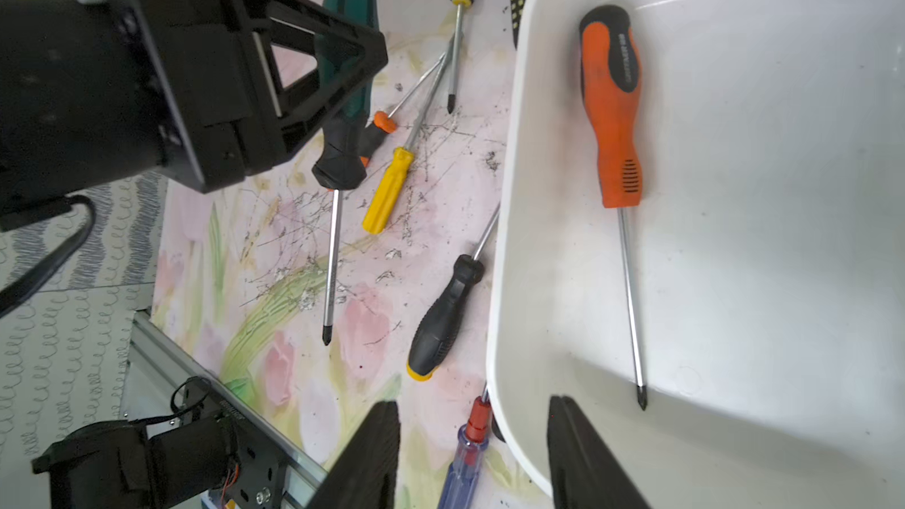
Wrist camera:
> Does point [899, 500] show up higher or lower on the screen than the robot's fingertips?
lower
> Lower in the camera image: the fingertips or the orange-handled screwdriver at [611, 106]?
the fingertips
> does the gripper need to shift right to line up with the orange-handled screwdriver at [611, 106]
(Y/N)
Y
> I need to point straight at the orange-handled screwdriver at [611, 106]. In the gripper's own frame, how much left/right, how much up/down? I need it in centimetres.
7.2 to the right; 4.2 up
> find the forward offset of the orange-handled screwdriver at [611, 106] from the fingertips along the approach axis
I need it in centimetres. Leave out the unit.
13.3
